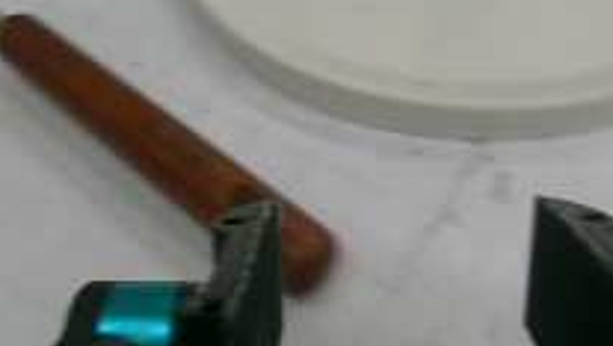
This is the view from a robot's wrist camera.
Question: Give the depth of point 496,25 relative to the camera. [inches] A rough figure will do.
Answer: 7 in

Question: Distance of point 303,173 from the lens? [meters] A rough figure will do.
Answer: 0.18 m

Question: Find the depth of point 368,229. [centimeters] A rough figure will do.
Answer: 16 cm

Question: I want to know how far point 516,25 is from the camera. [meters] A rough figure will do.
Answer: 0.19 m

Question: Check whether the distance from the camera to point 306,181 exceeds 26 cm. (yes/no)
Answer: no

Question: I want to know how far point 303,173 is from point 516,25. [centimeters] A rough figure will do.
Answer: 8 cm

